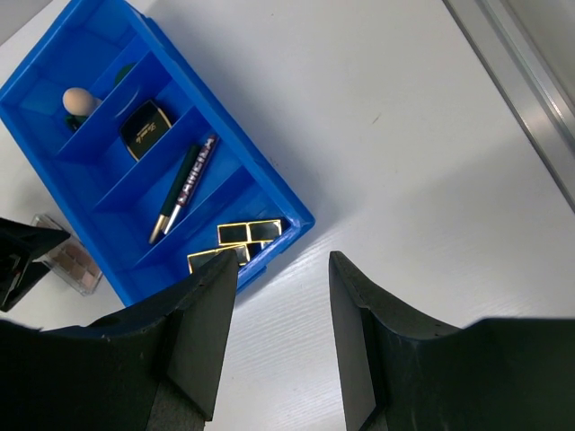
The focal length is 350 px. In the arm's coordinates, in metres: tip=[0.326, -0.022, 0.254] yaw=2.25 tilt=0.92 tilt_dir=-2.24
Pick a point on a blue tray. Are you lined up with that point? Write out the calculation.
Blue tray: at (110, 195)
Spot straight below the gripper: (354, 234)
Gap right in the picture ≈ -0.258 m
Gap up in the picture ≈ 0.042 m
Picture right, in the arm's axes = (cos(yaw), sin(yaw)) = (cos(2.25), sin(2.25)) = (-0.628, 0.778)
Picture up, in the arm's axes = (-sin(yaw), cos(yaw)) = (-0.778, -0.628)
Move = gap right × picture right + gap up × picture up = -0.258 × (-0.628, 0.778) + 0.042 × (-0.778, -0.628) = (0.129, -0.227) m
Target = tip + move = (0.326, -0.022) + (0.129, -0.227) = (0.455, -0.249) m
Length of the move = √(0.129² + (-0.227)²) = 0.261 m
Lined up (within 0.02 m)? 0.261 ≥ 0.02, so no
